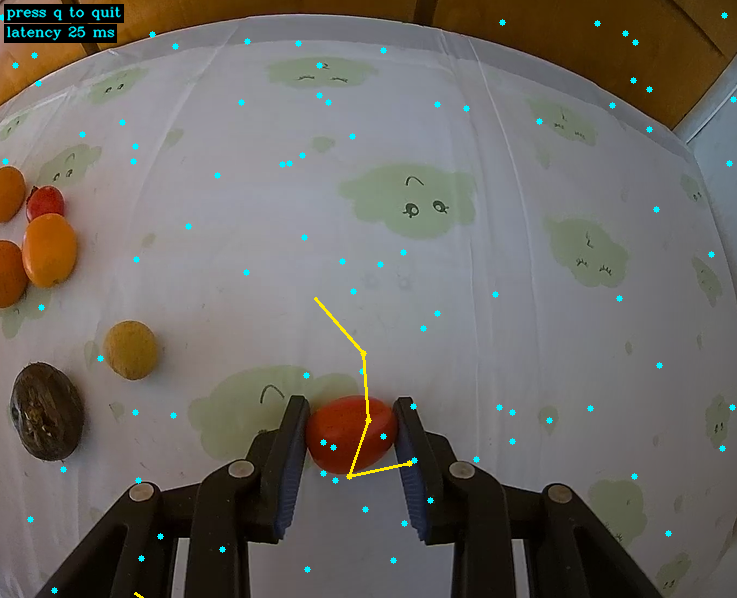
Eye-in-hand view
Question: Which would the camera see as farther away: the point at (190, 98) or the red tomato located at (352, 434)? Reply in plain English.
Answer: Between the red tomato located at (352, 434) and the point at (190, 98), the one that lies farther from the camera is the point at (190, 98).

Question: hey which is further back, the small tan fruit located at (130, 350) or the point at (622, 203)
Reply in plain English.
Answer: In this photo, of the small tan fruit located at (130, 350) and the point at (622, 203), the more distant one is the point at (622, 203).

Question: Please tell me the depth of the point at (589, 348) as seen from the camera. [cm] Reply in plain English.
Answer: The point at (589, 348) sits 14.1cm from the camera.

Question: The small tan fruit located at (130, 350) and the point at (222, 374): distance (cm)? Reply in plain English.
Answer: Between the small tan fruit located at (130, 350) and the point at (222, 374), the distance is 3.9cm.

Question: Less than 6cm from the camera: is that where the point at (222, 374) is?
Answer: No.

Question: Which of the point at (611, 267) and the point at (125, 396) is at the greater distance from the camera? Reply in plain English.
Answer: Comparing how far the point at (611, 267) and the point at (125, 396) are from the camera, the farther is the point at (611, 267).

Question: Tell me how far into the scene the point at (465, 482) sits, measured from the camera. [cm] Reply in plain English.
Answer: Relative to the camera, the point at (465, 482) sits at a depth of 7.1cm.

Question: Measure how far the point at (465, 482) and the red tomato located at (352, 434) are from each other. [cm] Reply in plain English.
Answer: The red tomato located at (352, 434) lies at a distance from the point at (465, 482) of about 4.2cm.

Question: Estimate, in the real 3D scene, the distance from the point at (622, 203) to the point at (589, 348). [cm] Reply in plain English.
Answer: The estimated distance from the point at (589, 348) to the point at (622, 203) is 12.6cm.

